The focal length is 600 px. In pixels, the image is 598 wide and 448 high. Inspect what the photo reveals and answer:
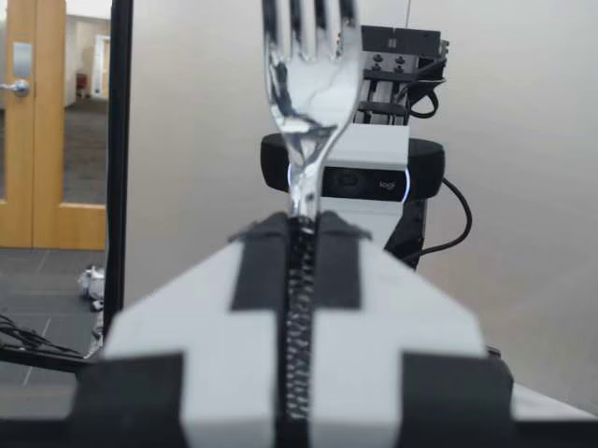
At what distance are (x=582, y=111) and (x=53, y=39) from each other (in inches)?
122.70

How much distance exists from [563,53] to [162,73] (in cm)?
49.5

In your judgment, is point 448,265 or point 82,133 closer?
point 448,265

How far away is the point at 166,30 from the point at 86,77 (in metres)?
4.18

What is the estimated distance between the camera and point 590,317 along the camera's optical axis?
2.603 feet

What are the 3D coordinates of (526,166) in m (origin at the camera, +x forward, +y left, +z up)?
(0.774, -0.300, 0.087)

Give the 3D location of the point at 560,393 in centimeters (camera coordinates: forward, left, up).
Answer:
(82.5, -36.7, -22.3)

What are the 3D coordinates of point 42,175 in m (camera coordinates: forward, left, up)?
(3.405, 1.448, 0.333)

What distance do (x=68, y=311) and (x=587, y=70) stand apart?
8.233 feet

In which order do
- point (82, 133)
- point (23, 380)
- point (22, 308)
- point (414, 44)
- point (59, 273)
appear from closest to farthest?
point (414, 44), point (23, 380), point (22, 308), point (59, 273), point (82, 133)

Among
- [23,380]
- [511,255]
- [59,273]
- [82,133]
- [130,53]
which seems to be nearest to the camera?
[130,53]

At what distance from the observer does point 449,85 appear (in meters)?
0.77

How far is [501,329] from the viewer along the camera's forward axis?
830 mm

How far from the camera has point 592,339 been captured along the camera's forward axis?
2.619ft

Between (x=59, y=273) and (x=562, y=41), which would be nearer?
(x=562, y=41)

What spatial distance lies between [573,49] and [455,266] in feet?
1.02

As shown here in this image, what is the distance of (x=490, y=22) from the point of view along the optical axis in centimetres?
74.1

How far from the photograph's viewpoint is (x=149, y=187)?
2.515 feet

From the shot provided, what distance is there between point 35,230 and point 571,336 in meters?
3.27

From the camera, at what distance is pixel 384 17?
747mm

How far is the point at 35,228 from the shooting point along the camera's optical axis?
3469 mm

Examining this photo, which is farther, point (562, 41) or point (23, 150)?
point (23, 150)

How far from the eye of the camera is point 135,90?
0.73 meters
